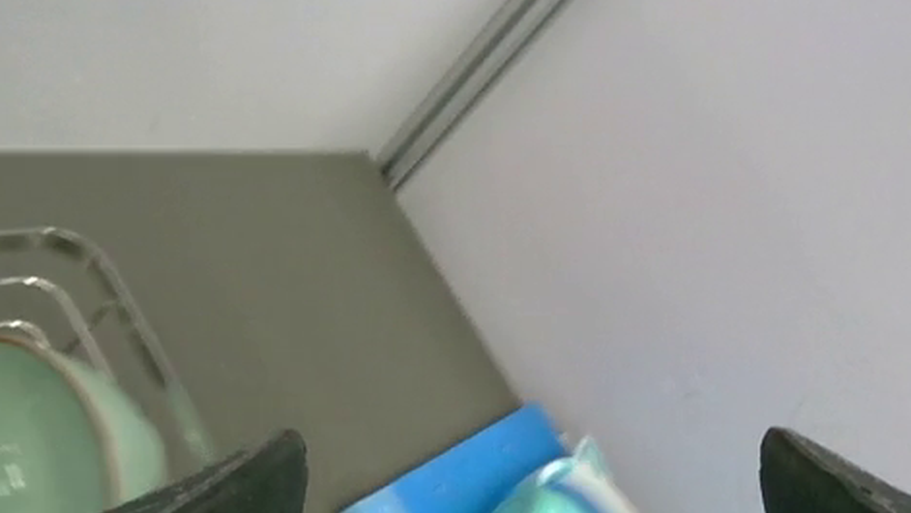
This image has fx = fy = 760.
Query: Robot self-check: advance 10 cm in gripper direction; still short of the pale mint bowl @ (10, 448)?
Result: No
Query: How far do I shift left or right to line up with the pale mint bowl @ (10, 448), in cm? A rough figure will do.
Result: Left: 22 cm
